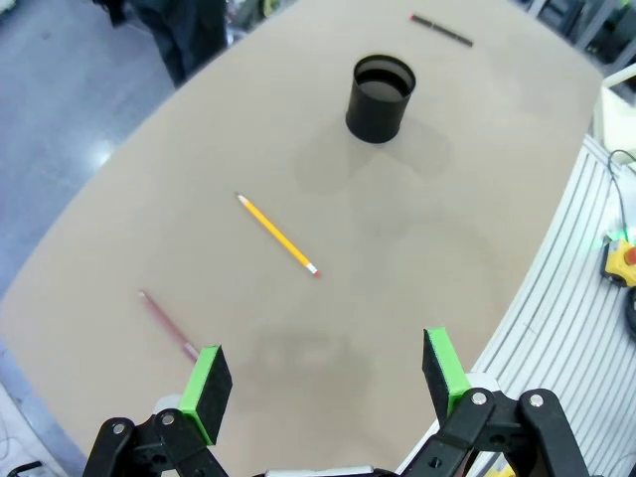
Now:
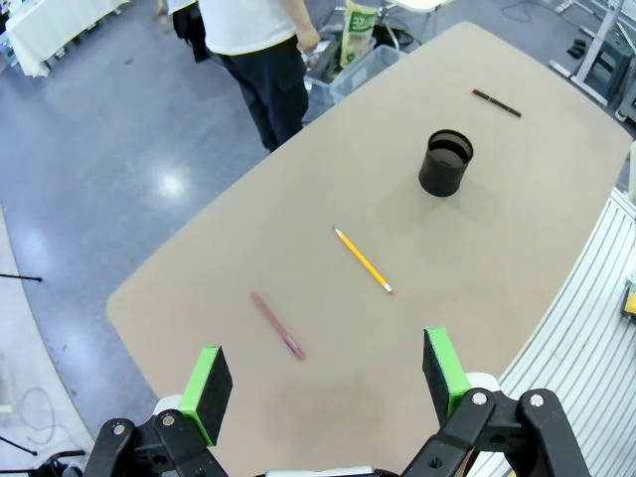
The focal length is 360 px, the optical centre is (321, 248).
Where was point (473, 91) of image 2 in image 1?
[412, 18]
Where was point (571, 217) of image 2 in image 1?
[543, 163]
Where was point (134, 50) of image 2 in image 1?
[52, 24]
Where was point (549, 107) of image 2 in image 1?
[505, 37]
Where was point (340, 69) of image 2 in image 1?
[264, 18]
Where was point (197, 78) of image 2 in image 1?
[115, 43]
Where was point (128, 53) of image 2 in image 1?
[47, 28]
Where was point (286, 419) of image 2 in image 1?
hidden
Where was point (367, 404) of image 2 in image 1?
[298, 424]
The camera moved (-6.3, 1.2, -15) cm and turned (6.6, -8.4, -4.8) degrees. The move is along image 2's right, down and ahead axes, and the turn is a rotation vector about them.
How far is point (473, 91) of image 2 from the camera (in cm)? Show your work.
Same point in image 1: (412, 18)
Lens distortion: too large to triangulate
Depth by eye ≈ 74.5 cm
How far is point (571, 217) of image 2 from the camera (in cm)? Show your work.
Same point in image 1: (543, 163)
Lens distortion: too large to triangulate
Depth by eye ≈ 61.2 cm
